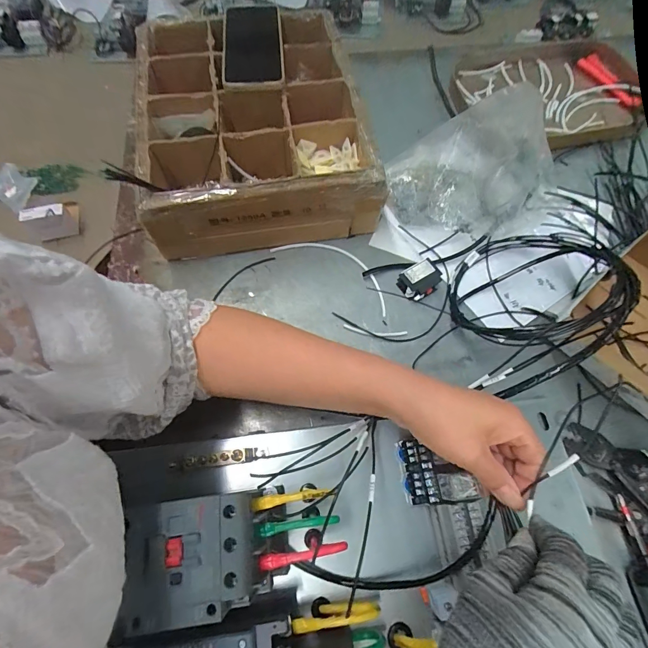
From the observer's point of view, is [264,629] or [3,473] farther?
[264,629]

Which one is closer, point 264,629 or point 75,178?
point 264,629

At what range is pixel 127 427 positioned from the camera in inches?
12.33

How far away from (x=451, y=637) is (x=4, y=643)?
0.743 feet

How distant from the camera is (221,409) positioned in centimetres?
40.3

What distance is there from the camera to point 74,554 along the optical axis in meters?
0.173

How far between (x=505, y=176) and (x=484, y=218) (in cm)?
6.3

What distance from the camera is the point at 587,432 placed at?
1.292ft

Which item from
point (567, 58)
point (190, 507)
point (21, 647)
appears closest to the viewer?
point (21, 647)

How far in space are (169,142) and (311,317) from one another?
265mm

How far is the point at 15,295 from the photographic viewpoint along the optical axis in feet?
0.601

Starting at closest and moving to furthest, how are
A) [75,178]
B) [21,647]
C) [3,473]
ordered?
[21,647] < [3,473] < [75,178]

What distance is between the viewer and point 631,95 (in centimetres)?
59.4

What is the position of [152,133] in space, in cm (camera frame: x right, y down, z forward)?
(-21.8, -24.2, 45.3)

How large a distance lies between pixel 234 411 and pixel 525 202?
0.476 meters

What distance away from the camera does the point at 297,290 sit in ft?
1.502

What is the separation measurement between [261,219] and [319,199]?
74 mm

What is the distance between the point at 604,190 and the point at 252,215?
0.510 meters

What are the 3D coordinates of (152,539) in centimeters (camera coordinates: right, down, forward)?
(-11.3, 14.2, 23.6)

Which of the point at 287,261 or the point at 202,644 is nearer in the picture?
the point at 202,644

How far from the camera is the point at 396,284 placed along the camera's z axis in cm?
46.1

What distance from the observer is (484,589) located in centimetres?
22.9

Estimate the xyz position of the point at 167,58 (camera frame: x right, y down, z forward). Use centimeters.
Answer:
(-20.6, -34.9, 47.0)
